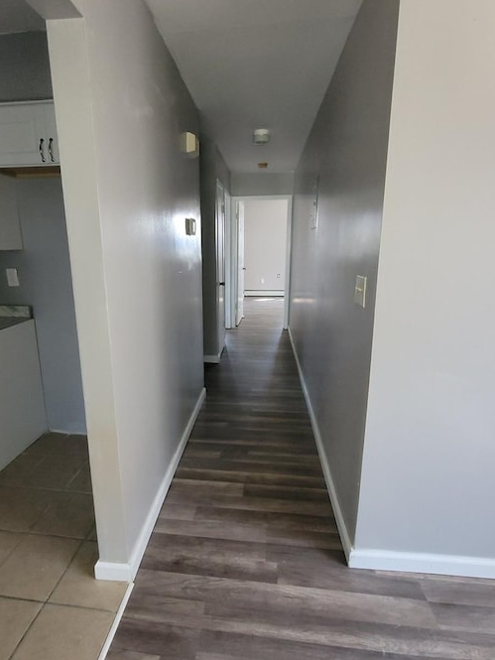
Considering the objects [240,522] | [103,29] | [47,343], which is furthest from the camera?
[47,343]

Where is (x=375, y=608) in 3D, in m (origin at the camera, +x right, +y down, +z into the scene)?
(0.50, 1.10, 1.45)

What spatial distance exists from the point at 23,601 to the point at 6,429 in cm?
112

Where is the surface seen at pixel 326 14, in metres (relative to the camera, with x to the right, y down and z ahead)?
(0.35, -1.44, 1.60)

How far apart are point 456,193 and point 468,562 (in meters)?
1.52

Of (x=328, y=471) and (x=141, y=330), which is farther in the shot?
(x=328, y=471)

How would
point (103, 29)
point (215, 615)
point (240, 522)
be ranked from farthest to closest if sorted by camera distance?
point (240, 522)
point (215, 615)
point (103, 29)

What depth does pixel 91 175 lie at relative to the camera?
3.55 ft

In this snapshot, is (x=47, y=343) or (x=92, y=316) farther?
(x=47, y=343)

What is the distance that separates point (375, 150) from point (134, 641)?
6.58 feet

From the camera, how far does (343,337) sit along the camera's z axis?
1823mm

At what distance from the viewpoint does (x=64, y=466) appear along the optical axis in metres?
2.17

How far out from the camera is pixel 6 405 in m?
2.13

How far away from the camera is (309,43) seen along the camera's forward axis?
181 centimetres

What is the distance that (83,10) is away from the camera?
0.99 meters

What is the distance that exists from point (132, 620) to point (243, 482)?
93cm

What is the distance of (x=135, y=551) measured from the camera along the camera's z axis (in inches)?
59.7

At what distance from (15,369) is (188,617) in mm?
1760

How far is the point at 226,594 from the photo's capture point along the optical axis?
1.46 m

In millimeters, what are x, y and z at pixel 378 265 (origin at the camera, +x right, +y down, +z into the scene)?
(462, -233, 1290)

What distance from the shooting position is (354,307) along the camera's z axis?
5.35 ft

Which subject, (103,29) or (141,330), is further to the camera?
(141,330)

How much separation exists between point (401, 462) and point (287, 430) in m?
1.32
